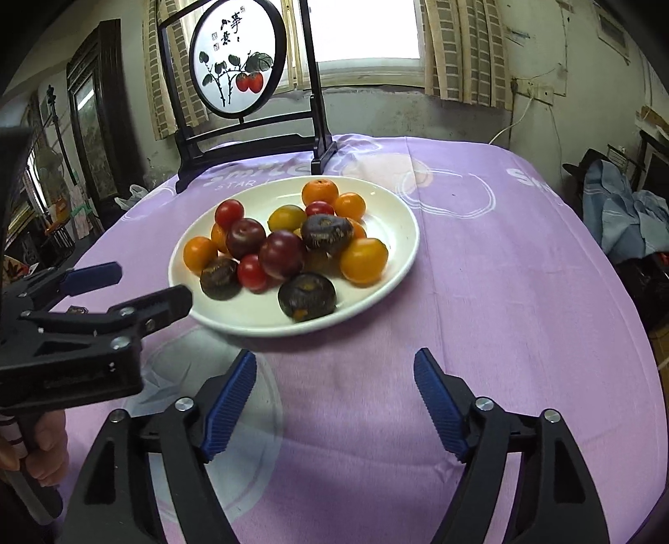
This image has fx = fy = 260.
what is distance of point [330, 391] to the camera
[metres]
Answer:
It's about 0.161 m away.
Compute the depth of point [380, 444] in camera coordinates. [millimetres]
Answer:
132 mm, roughly.
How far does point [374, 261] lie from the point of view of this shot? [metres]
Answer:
I'd say 0.200 m.
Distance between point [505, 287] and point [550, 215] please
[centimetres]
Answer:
roughly 20.1 cm
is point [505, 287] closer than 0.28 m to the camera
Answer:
yes
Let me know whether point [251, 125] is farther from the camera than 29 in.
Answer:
no
